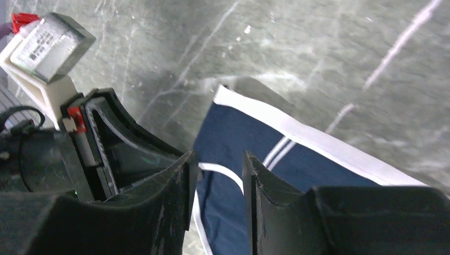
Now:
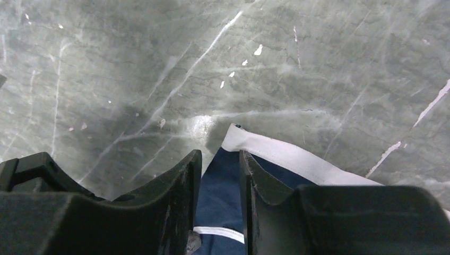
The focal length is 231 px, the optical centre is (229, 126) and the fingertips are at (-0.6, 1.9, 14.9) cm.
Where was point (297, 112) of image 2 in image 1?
[274, 76]
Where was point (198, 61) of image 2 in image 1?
[209, 38]
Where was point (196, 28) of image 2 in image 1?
[208, 15]
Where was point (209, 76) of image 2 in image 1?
[215, 48]
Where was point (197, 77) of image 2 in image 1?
[208, 50]
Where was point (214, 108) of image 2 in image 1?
[218, 72]
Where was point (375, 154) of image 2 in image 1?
[333, 113]
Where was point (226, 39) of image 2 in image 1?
[227, 22]
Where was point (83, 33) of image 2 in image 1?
[144, 21]
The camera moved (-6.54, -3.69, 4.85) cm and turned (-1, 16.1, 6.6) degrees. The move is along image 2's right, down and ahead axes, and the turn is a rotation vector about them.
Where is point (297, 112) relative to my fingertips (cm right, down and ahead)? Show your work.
Match in image 1: (274, 76)
Lens distortion: small
Without the rotation = (274, 76) rotated by (1, -16.1, -6.6) degrees = (202, 71)
Shift in x = 202 − 297 = -95 px
Pixels from centre = 202 − 229 = -27 px
Depth = (focal length × move right − pixels from centre × move ahead) / shift = (231 × (-6.54) − (-27) × 4.85) / (-95) = (-1510.74 − (-130.95)) / (-95) = -1379.79 / (-95) = 14.5 cm
Right of the camera = (x − centre x) × depth / focal length = (297 − 229) × 14.5 / 231 = 4.3 cm
Down from the camera = (y − centre y) × depth / focal length = (112 − 126) × 14.5 / 231 = -0.9 cm
Offset = (right, down, depth) − fingertips = (4.3, -0.9, 14.5) − (-0.6, 1.9, 14.9) = (4.9, -2.8, -0.4) cm
Is that point where the fingertips would close? no
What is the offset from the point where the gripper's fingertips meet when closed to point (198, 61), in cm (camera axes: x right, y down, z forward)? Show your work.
Match in image 1: (209, 38)
Lens distortion: small
Without the rotation = (209, 38) rotated by (1, -16.1, -6.6) degrees = (128, 34)
Shift in x = 128 − 198 = -70 px
Pixels from centre = 128 − 229 = -101 px
Depth = (focal length × move right − pixels from centre × move ahead) / shift = (231 × (-6.54) − (-101) × 4.85) / (-70) = (-1510.74 − (-489.85)) / (-70) = -1020.89 / (-70) = 14.6 cm
Right of the camera = (x − centre x) × depth / focal length = (198 − 229) × 14.6 / 231 = -2.0 cm
Down from the camera = (y − centre y) × depth / focal length = (61 − 126) × 14.6 / 231 = -4.1 cm
Offset = (right, down, depth) − fingertips = (-2.0, -4.1, 14.6) − (-0.6, 1.9, 14.9) = (-1.4, -6.0, -0.3) cm
Is that point where the fingertips would close? no
